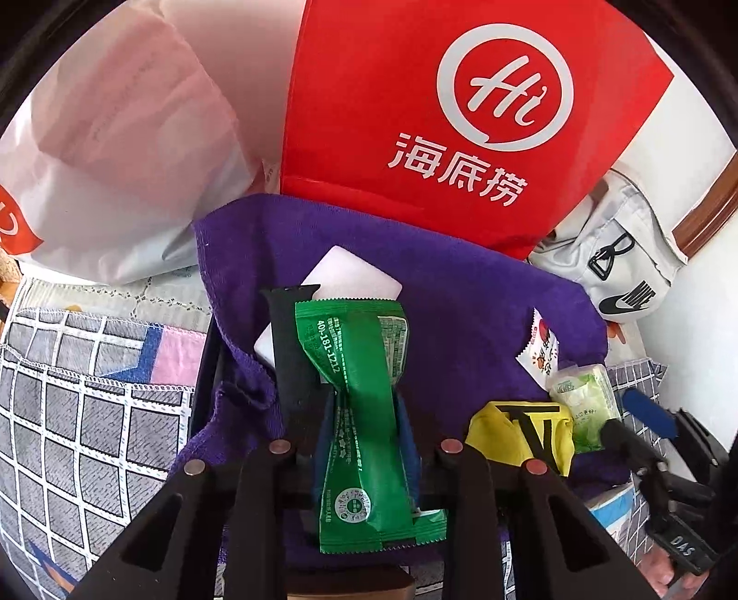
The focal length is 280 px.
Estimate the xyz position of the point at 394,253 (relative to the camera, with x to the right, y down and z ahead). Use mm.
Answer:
(21, -47, 195)

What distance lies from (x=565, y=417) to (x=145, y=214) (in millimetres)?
316

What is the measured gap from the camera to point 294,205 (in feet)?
0.573

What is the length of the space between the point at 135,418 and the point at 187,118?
0.549 ft

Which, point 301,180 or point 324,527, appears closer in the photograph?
point 324,527

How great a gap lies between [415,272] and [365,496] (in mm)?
154

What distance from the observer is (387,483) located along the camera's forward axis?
0.319 feet

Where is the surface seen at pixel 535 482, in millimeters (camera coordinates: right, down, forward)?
(47, 44, 58)

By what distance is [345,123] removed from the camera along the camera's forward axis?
5.21 inches

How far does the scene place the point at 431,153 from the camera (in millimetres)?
146

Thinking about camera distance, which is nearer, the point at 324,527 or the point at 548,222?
the point at 324,527

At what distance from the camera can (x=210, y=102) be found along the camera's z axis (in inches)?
4.02

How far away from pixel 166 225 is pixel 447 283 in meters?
0.198

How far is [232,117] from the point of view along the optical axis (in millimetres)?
125

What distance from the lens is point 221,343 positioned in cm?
12.8

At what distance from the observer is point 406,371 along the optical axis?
0.178m

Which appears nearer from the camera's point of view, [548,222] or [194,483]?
[194,483]

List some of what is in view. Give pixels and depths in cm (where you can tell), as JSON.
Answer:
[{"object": "white plastic bag", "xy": [116, 153]}, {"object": "yellow mesh pouch", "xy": [521, 434]}, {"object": "pale green tissue pack", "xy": [584, 397], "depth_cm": 17.1}, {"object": "green snack packet", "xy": [360, 416], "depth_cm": 11.0}, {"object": "red paper bag", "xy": [461, 106], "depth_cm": 11.5}, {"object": "white block", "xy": [351, 282], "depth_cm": 15.9}]
